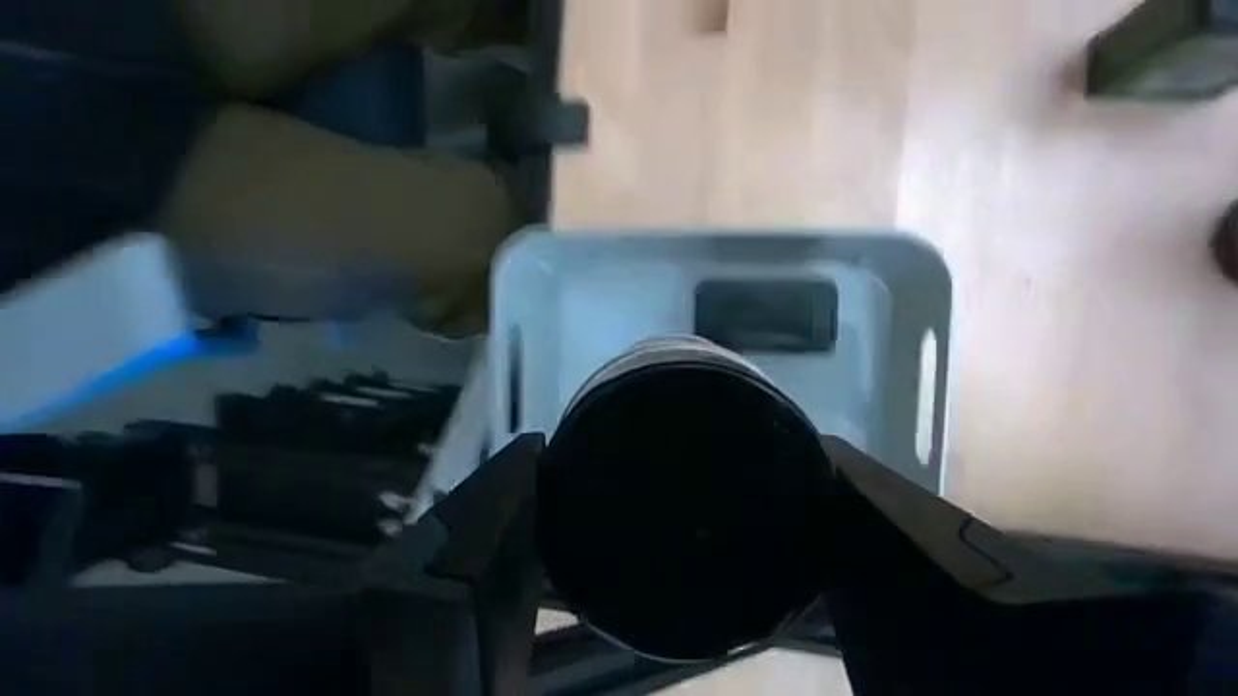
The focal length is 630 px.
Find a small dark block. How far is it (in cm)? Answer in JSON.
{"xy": [765, 308], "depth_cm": 25.6}
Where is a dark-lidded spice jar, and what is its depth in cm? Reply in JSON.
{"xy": [677, 482], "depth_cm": 8.8}
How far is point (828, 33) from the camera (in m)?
0.32
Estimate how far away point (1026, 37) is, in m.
0.30
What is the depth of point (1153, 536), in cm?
30.5
